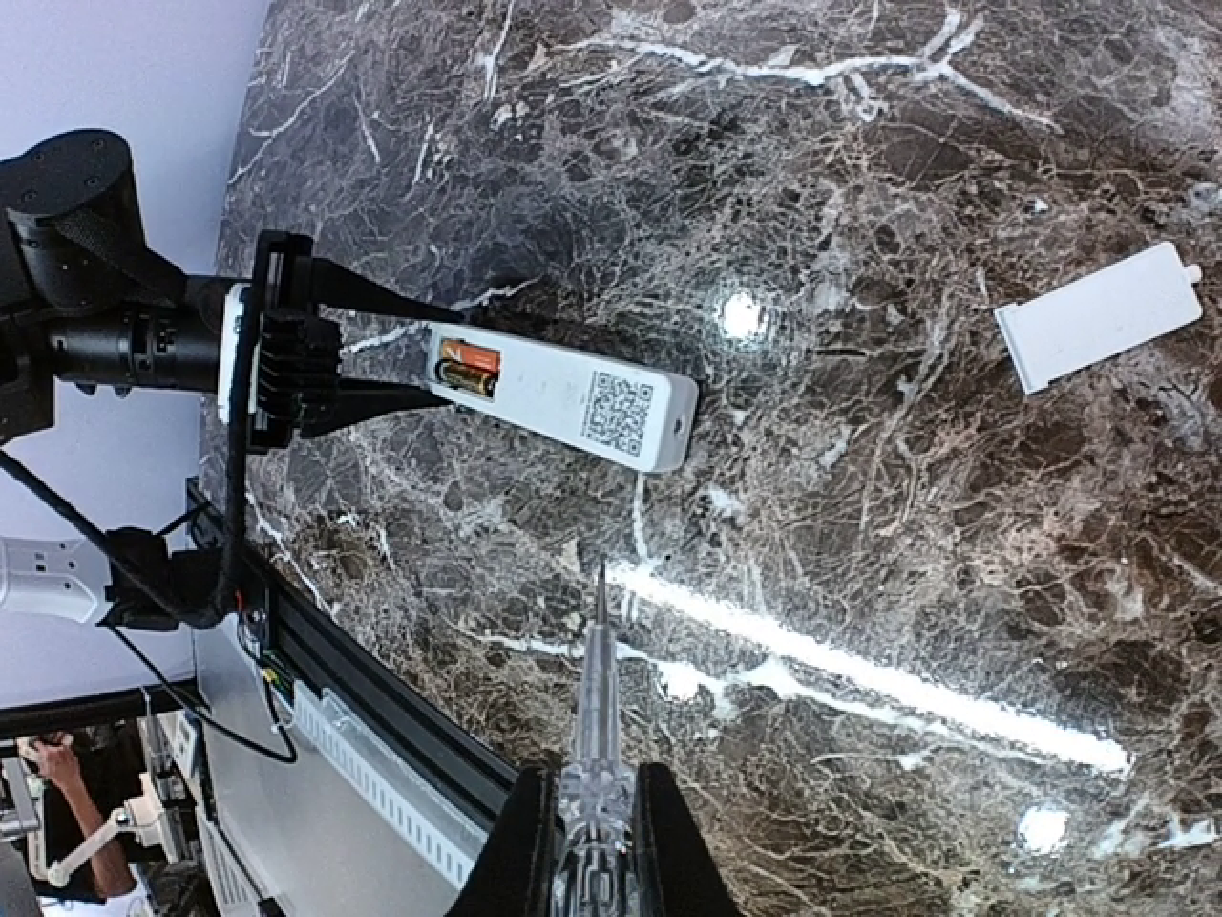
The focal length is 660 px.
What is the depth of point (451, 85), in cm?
33.3
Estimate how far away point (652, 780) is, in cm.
8.1
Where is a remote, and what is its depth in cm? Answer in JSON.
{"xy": [564, 400], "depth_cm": 25.4}
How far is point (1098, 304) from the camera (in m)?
0.144
